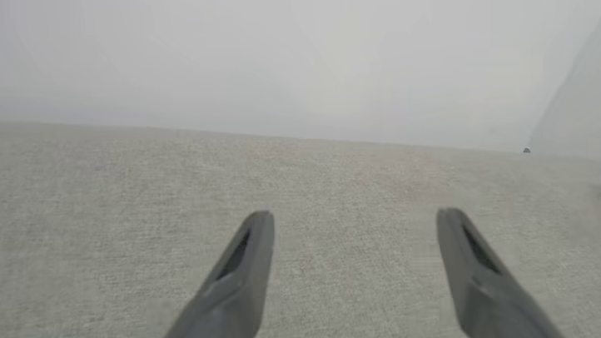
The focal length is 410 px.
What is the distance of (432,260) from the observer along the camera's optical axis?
0.833ft

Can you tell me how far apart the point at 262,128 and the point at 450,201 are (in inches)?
11.93

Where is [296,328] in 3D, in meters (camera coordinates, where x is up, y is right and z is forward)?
(-0.076, -0.001, 0.200)

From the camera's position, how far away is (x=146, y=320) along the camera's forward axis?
0.193m

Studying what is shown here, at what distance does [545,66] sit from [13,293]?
0.721 metres

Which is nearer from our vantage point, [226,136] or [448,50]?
[226,136]

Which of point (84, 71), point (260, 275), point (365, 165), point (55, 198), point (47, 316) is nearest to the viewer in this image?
point (260, 275)

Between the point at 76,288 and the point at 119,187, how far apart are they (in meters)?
0.081

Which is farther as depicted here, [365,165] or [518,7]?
[518,7]

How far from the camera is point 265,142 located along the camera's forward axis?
357mm

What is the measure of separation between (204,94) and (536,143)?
23.84 inches

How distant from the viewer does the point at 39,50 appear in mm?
441

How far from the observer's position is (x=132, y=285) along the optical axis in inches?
8.20

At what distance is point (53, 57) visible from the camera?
1.468 feet

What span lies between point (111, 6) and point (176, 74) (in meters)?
0.093

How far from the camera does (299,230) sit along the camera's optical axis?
0.847 ft

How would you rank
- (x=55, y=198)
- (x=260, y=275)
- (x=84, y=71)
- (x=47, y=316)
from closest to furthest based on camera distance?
(x=260, y=275) < (x=47, y=316) < (x=55, y=198) < (x=84, y=71)

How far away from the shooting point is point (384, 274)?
0.237 metres

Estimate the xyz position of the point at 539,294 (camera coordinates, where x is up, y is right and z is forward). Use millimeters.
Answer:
(-81, 152, 245)

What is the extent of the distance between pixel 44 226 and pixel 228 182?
4.19 inches

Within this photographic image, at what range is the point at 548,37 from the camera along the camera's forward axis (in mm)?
597

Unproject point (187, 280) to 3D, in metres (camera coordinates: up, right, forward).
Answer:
(-0.055, -0.055, 0.215)

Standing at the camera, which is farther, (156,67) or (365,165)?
(156,67)
